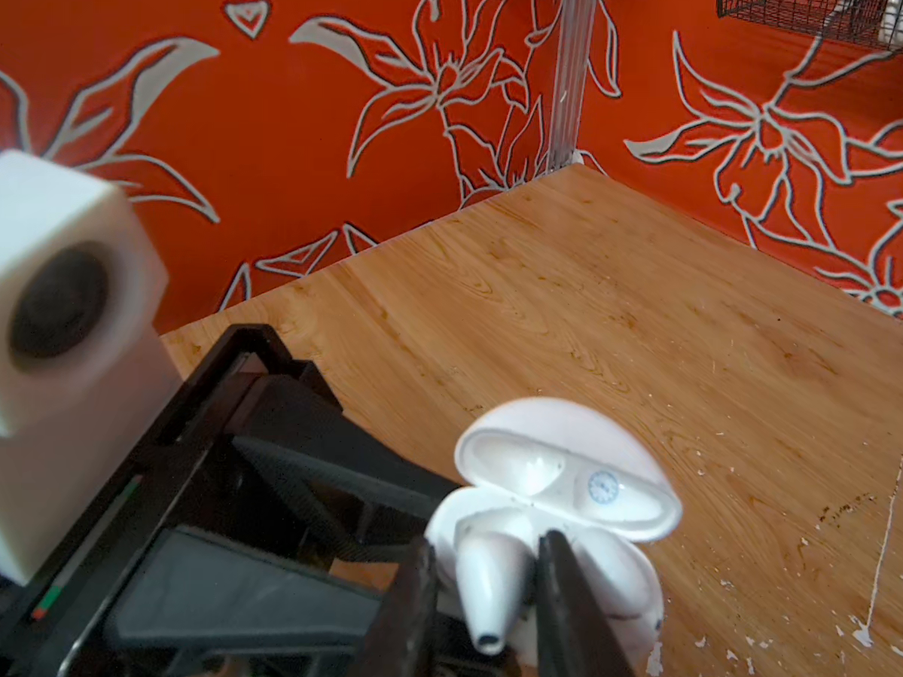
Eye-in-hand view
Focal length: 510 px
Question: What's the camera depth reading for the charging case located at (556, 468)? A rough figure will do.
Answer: About 4 inches from the camera.

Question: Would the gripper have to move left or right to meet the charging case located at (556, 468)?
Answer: Right, judging by the image.

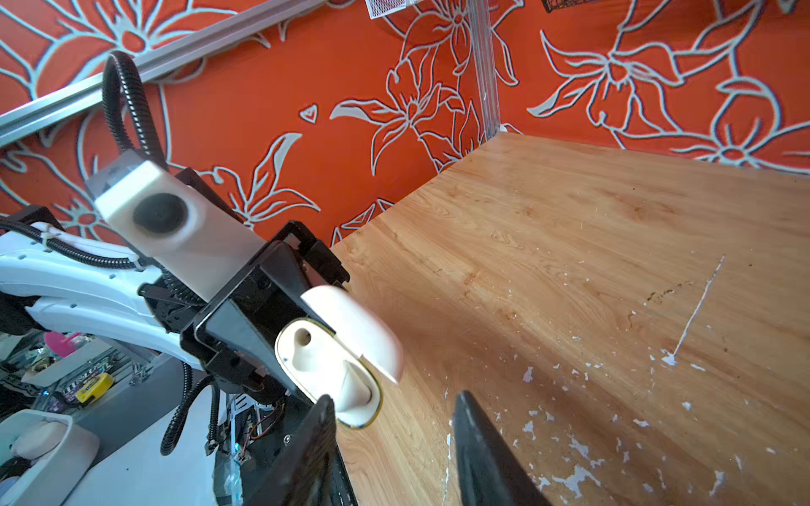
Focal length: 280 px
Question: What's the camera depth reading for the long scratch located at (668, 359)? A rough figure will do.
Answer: About 12 inches from the camera.

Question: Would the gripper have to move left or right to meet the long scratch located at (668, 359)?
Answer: Right, judging by the image.

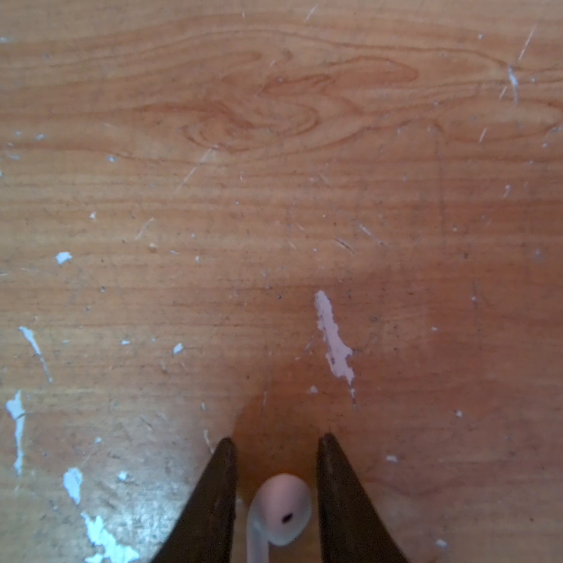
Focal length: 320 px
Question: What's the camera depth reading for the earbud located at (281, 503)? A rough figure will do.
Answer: About 4 inches from the camera.

